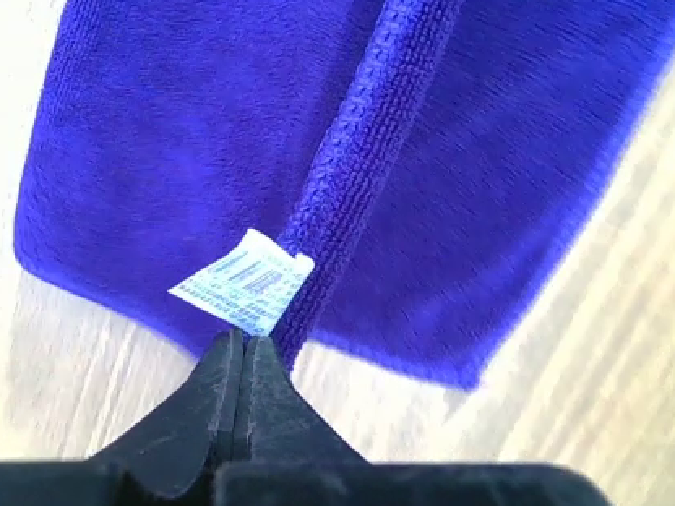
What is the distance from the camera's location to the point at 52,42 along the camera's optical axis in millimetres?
179

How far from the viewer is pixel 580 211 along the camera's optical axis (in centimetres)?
20.2

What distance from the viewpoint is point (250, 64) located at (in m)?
0.182

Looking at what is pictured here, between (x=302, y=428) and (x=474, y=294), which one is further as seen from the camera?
(x=474, y=294)

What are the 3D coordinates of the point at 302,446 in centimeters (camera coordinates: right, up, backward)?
(-0.5, -2.5, -8.1)

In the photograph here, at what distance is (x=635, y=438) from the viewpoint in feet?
0.756

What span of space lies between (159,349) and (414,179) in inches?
3.98

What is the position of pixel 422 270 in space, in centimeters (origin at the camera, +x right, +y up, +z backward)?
(2.6, -0.6, -20.3)

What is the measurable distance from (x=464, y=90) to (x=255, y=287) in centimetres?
8.9

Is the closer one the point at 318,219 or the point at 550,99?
the point at 318,219

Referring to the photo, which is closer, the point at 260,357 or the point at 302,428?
the point at 302,428

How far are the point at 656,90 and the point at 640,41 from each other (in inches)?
0.63

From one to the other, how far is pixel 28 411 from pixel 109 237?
0.249 ft

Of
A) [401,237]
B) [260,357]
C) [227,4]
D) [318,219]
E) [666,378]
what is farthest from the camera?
[666,378]

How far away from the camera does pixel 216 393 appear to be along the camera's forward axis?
102 millimetres

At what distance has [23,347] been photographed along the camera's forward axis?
20.8 cm

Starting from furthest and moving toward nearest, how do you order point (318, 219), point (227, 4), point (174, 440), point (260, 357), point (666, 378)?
1. point (666, 378)
2. point (227, 4)
3. point (318, 219)
4. point (260, 357)
5. point (174, 440)

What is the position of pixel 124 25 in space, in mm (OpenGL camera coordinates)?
(-60, 64, -176)

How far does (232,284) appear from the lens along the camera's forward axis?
0.473 ft

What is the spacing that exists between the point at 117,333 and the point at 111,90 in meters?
0.080

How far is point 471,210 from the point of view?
19.8 cm

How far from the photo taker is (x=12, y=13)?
17.6 cm

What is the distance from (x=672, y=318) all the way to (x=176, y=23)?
0.181 meters
